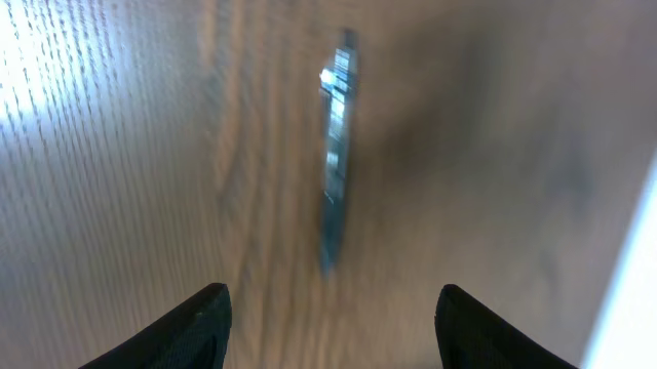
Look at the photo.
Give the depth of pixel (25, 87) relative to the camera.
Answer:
5.6 inches
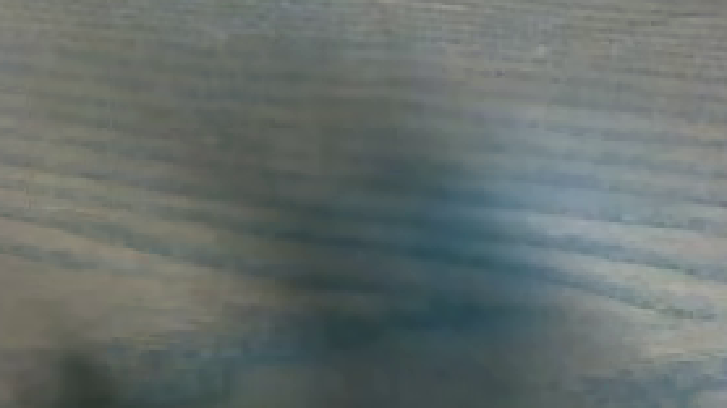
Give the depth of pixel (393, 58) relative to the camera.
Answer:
8.5 inches
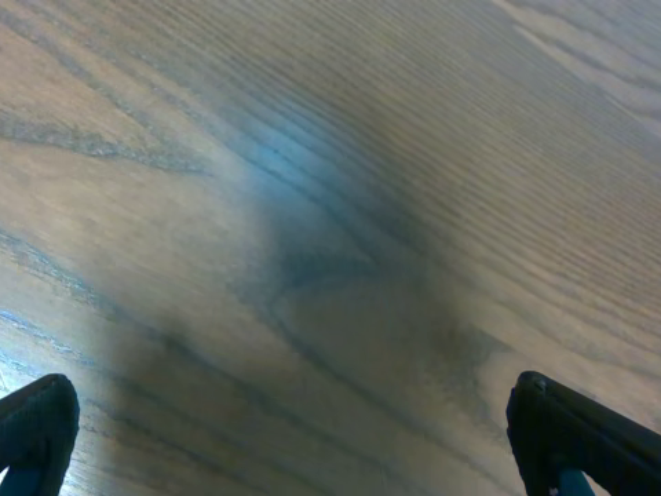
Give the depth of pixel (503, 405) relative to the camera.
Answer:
8.2 inches
